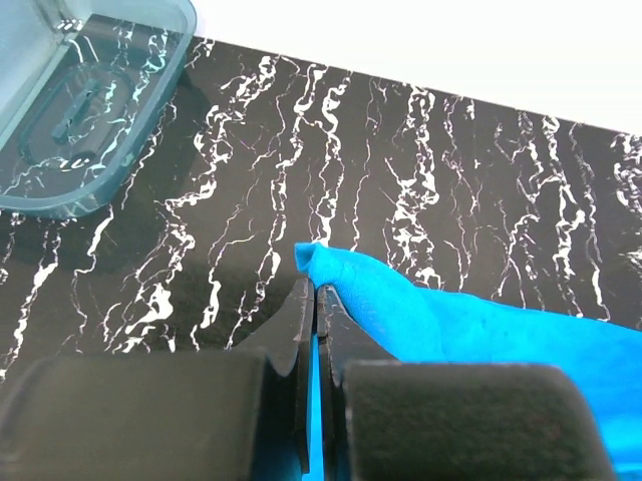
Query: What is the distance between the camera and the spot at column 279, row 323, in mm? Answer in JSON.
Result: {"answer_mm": 100}
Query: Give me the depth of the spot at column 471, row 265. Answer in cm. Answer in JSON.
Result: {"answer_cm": 48.1}
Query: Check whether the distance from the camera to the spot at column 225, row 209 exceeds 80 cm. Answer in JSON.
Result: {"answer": false}
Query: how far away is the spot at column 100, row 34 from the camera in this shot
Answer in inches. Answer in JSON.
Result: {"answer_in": 22.0}
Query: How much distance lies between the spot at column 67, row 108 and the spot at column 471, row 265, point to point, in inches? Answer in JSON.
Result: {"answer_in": 21.3}
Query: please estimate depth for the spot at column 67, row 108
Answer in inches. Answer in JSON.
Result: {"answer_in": 19.1}
